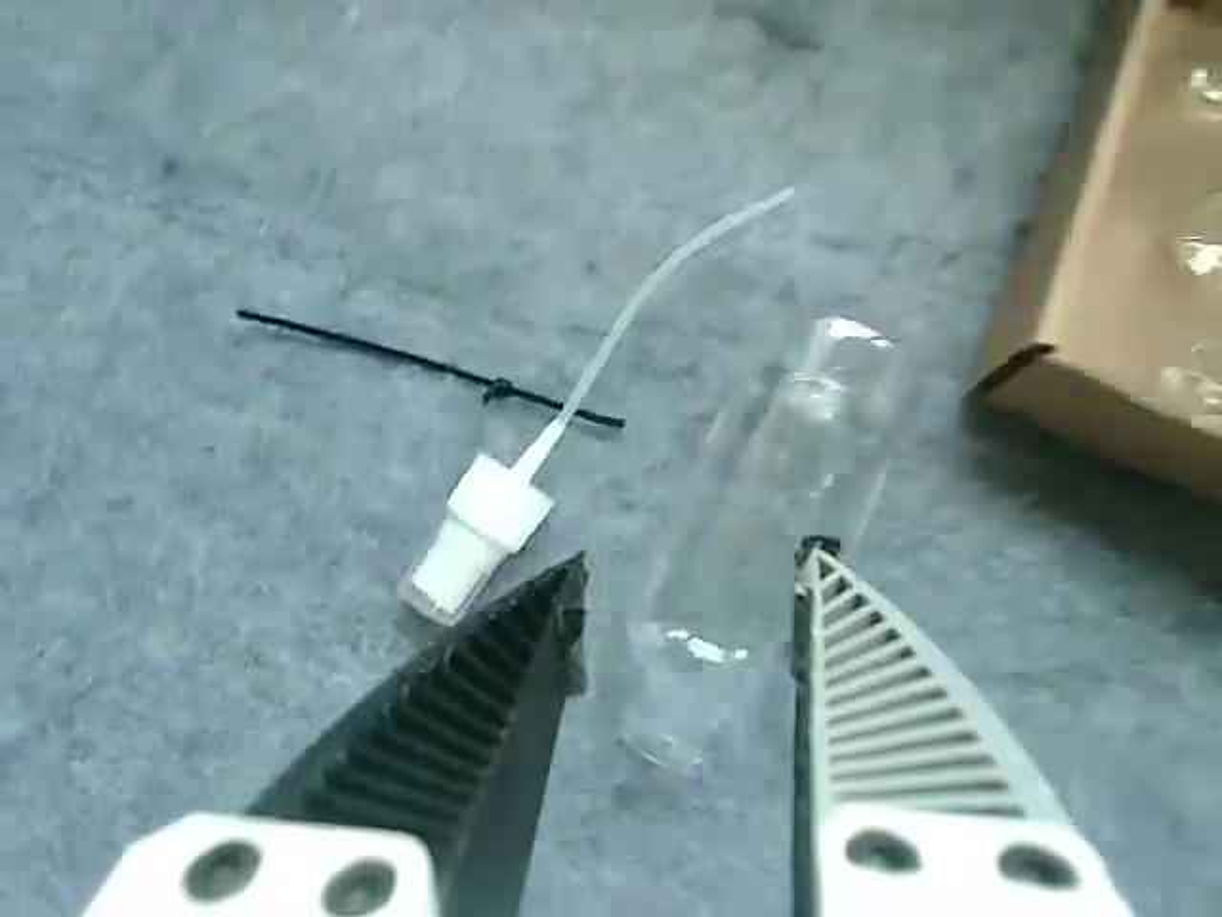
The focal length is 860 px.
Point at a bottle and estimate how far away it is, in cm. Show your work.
Pixel: (791, 469)
Opposite edges: (657, 764), (858, 324)
Span in the image = sqrt((858 - 657)^2 + (764 - 324)^2) = 484 px
Physical span ≈ 12.8 cm
Distance from the camera = focal length * physical span / span in the image = 860 * 12.8 / 484 = 22.7 cm
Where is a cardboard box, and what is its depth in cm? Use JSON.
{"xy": [1100, 310], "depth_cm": 23.6}
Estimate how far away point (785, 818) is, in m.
0.210
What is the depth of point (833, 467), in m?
0.229
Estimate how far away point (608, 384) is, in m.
0.236
